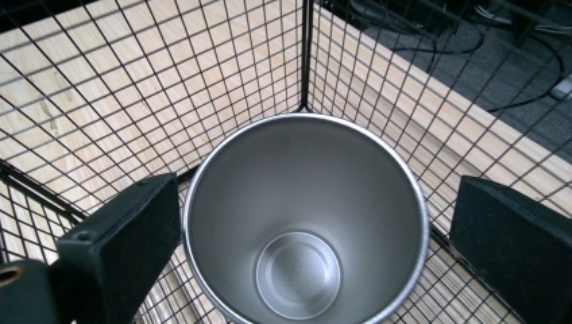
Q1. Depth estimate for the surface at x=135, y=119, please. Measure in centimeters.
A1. Looks like 29.0 cm.

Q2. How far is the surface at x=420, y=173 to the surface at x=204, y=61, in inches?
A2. Straight line: 10.1 in.

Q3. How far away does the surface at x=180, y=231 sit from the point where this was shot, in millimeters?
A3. It's about 87 mm away.

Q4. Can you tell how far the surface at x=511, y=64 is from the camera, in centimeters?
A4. Around 133.6 cm.

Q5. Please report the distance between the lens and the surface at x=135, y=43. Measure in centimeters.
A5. I'd say 35.4 cm.

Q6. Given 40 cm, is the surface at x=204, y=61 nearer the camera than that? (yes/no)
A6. Yes.

